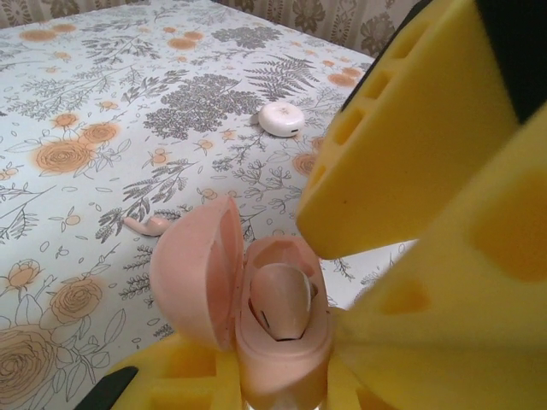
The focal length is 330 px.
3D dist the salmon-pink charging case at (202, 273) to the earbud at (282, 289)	0.017 m
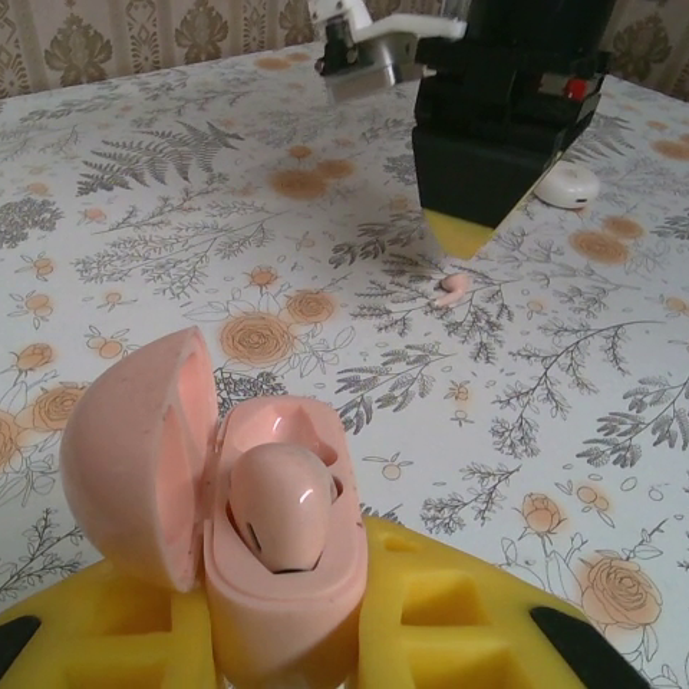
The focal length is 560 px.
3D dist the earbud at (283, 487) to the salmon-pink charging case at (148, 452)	0.016 m
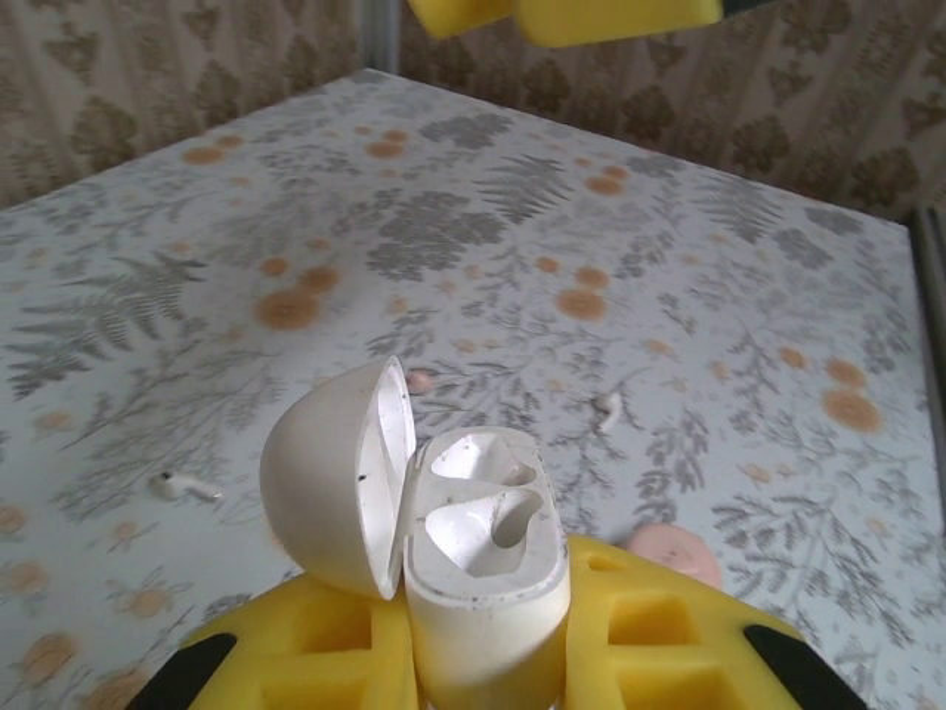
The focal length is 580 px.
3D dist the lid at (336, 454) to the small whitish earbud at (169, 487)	0.273 m
